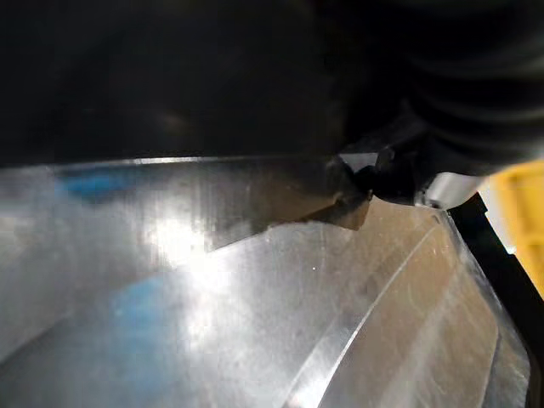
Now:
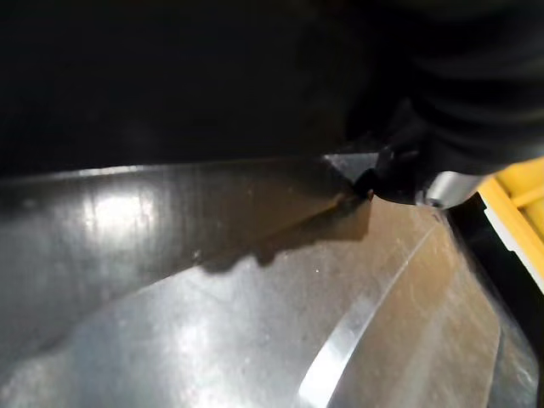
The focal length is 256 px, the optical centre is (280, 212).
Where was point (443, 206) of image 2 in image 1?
on the gripper
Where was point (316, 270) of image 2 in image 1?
moved
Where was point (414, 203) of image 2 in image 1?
on the gripper
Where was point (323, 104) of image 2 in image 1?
on the gripper
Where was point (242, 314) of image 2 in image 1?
moved
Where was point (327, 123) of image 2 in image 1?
on the gripper
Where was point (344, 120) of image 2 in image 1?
on the gripper
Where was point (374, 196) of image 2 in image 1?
on the gripper
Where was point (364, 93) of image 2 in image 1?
on the gripper
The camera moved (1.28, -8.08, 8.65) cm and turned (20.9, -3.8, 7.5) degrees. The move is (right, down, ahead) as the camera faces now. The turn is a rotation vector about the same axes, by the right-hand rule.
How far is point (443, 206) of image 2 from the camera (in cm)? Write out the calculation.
Match in image 1: it moves with the camera, so can't triangulate
Depth: about 8.2 cm
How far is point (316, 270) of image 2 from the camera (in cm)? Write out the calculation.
Match in image 1: it moved, so can't triangulate
Depth: about 8.3 cm
